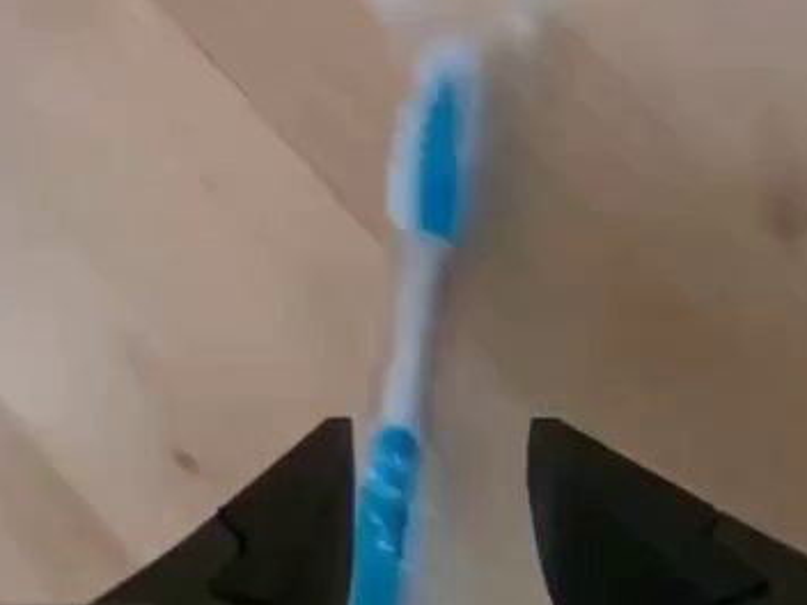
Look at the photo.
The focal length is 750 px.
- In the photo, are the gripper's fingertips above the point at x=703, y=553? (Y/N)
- Y.
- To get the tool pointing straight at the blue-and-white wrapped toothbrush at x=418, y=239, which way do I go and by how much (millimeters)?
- Left: 4 millimetres, then up: 24 millimetres.
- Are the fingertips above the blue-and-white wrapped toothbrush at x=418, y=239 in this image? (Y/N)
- N.
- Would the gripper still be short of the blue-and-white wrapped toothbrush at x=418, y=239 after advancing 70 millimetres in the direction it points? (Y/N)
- N.
